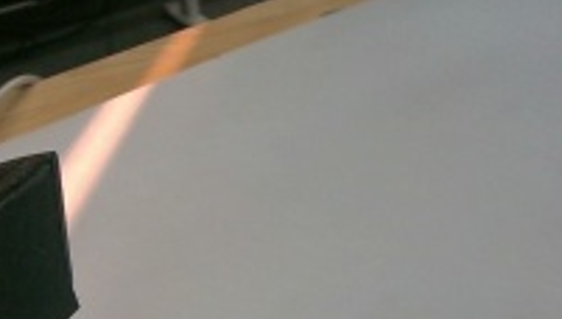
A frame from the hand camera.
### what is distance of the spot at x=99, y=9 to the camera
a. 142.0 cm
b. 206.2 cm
b

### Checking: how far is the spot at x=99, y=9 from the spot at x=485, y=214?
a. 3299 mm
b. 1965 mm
b

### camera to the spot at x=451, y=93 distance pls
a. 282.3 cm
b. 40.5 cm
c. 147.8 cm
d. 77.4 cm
b

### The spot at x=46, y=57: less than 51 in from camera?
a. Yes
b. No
b

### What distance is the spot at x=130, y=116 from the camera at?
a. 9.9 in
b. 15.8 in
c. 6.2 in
b

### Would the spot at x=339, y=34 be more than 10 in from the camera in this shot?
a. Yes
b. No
a

